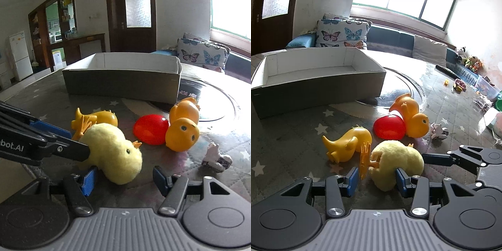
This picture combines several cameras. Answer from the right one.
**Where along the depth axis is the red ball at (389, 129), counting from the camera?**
24.2 cm

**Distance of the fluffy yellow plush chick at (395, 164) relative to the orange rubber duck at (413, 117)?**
11.8 cm

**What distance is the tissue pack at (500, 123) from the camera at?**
35.0 cm

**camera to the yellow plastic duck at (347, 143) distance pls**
18.7 cm

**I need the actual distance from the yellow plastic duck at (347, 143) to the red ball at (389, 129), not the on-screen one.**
8.4 cm

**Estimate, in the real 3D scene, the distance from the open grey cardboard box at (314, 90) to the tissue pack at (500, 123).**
54.4 cm

